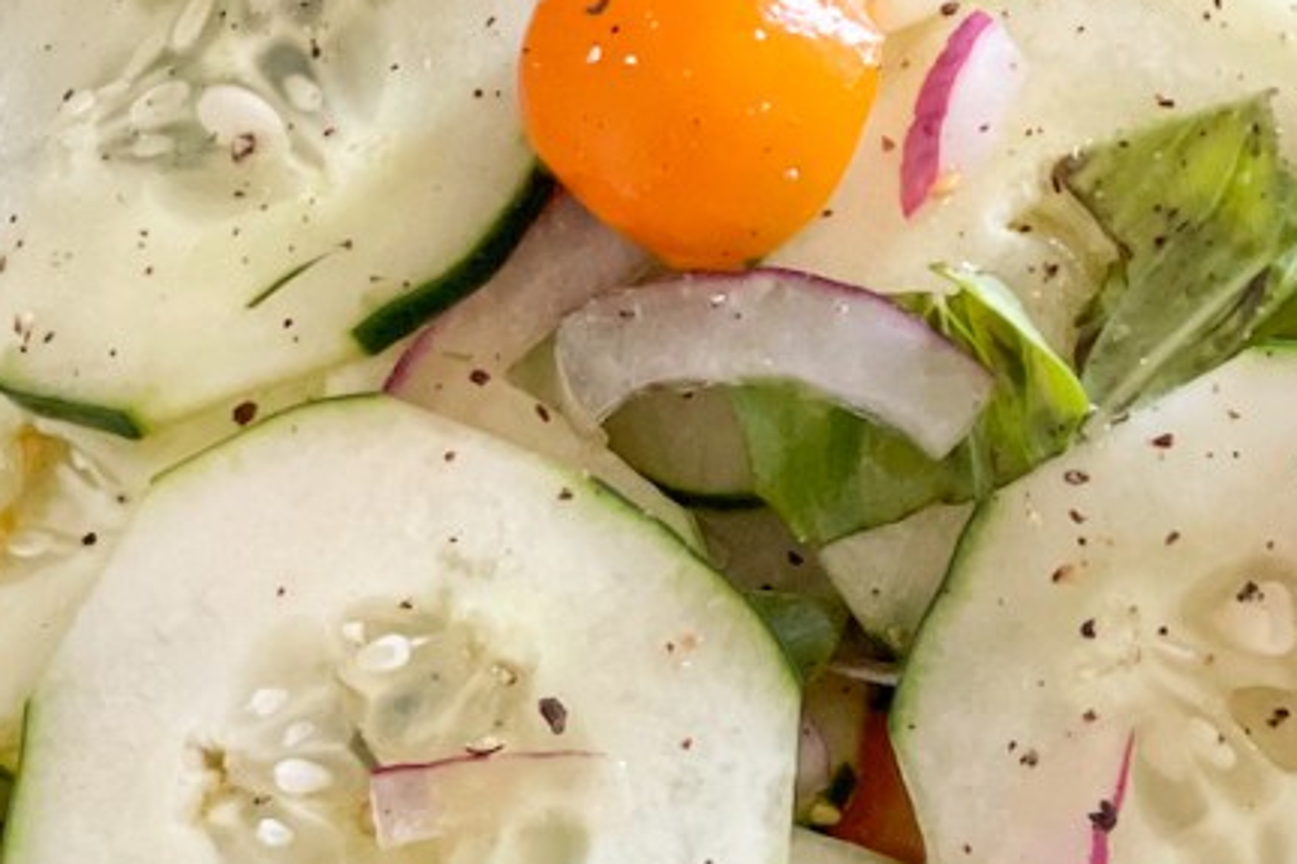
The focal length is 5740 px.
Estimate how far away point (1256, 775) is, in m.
0.342
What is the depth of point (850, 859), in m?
0.354
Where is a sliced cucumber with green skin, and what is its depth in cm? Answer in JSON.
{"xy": [1286, 669], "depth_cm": 34.2}
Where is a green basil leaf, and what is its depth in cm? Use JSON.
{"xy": [1205, 251], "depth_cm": 35.1}
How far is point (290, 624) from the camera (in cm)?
34.4
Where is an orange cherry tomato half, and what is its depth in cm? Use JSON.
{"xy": [702, 76], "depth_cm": 34.4}
